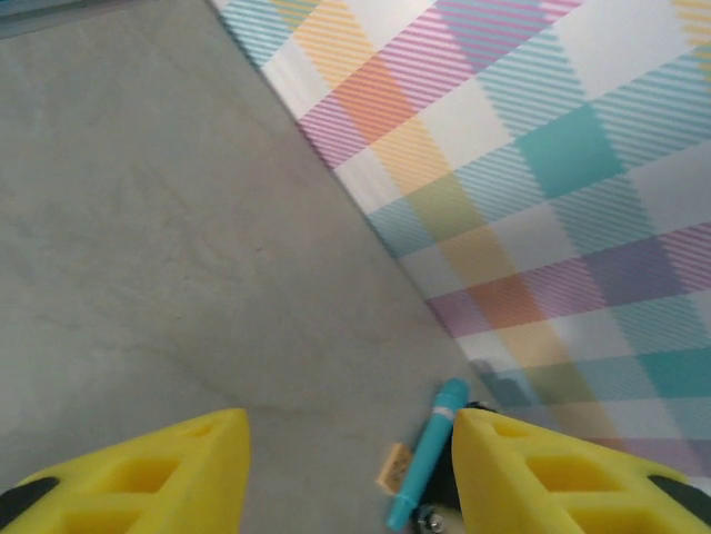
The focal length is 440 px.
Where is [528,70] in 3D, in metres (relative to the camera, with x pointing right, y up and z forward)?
(0.190, 0.210, 0.460)

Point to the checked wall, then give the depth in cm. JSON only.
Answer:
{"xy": [533, 167], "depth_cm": 51.8}

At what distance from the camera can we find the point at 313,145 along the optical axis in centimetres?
65.2

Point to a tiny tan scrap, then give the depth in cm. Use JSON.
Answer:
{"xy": [391, 468], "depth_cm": 57.8}

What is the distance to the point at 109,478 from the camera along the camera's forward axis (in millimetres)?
67

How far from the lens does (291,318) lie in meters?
0.547

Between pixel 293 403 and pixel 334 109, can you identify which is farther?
pixel 334 109

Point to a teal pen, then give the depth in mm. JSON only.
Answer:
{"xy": [428, 456], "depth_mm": 600}

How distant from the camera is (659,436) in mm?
663

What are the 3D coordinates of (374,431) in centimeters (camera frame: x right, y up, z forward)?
(3.5, -21.9, 58.8)

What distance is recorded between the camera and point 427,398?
0.671m

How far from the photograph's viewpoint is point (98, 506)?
2.26 inches

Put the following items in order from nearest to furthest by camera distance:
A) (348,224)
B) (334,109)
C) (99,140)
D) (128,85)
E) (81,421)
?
(81,421) → (99,140) → (128,85) → (334,109) → (348,224)

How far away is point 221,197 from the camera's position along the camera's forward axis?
52.7cm

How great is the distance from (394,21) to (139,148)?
321 mm

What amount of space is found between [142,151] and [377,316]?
1.231ft

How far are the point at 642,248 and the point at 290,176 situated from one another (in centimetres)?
45.1

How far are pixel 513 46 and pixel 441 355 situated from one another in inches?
18.20

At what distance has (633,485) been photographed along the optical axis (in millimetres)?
61

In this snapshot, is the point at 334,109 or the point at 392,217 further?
the point at 392,217
